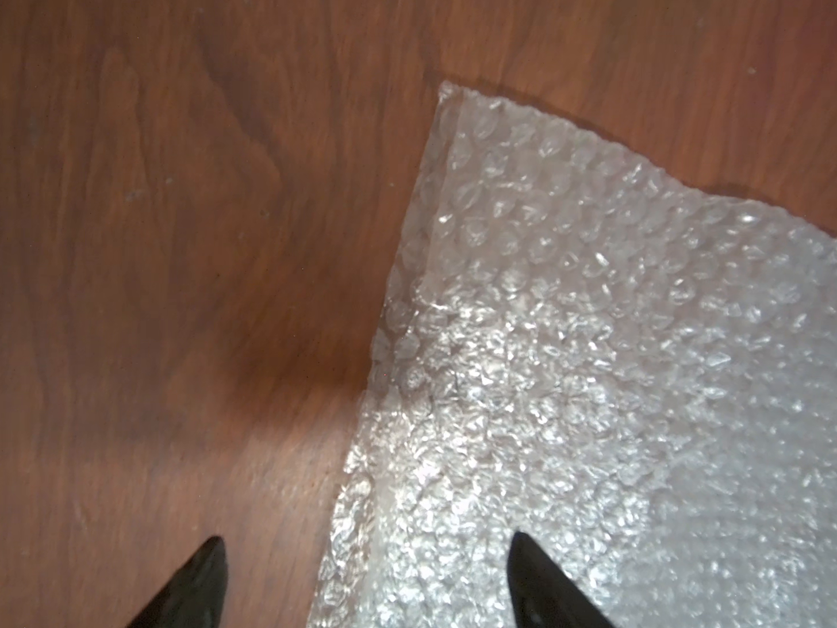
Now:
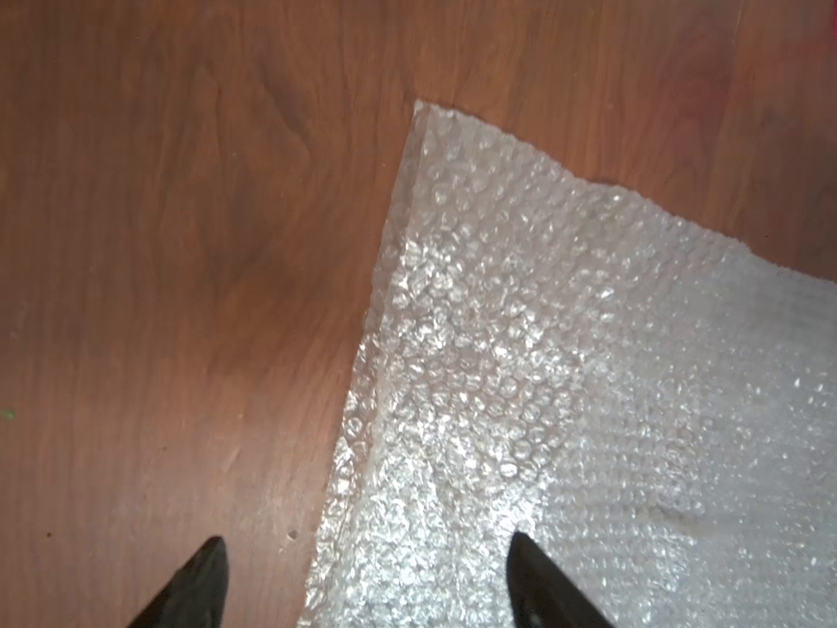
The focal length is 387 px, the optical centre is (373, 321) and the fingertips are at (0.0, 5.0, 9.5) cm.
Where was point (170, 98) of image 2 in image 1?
[68, 101]
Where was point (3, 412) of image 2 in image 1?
out of view
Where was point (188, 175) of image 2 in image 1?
[104, 214]
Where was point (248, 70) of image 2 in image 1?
[182, 49]
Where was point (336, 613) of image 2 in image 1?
out of view
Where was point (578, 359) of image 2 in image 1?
[665, 449]
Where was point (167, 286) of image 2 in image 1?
[86, 369]
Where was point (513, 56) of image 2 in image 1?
out of view
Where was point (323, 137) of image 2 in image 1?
[301, 146]
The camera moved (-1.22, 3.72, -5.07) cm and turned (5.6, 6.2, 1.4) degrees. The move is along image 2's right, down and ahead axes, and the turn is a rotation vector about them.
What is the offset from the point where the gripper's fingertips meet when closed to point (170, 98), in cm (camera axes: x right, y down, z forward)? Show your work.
In image 1: (68, 101)
Lens distortion: small
With the camera's turn undone = (68, 101) rotated by (-5.6, -6.2, -1.4) degrees = (7, 138)
Disparity in x = 7 - 170 = -163 px
Pixels from centre = 7 - 373 = -366 px
Depth = (focal length × move right - pixels from centre × move ahead) / disparity = (387 × (-1.22) - (-366) × (-5.07)) / (-163) = (-472.14 - 1855.62) / (-163) = -2327.76 / (-163) = 14.3 cm
Right of the camera ≈ -7.5 cm
Down from the camera ≈ -7.8 cm
Offset = (right, down, depth) - fingertips = (-7.5, -7.8, 14.3) - (0.0, 5.0, 9.5) = (-7.5, -12.8, 4.8) cm
If I closed now, would that point be between the fingertips? no
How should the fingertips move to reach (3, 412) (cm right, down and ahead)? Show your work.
In image 1: out of view, so can't triangulate
Depth by eye ≈ 13.6 cm
Right of the camera ≈ -13.1 cm
Down from the camera ≈ 3.0 cm
Offset = (right, down, depth) - fingertips = (-13.1, 3.0, 13.6) - (0.0, 5.0, 9.5) = (-13.1, -2.0, 4.1) cm
If I closed now, would that point be between the fingertips? no
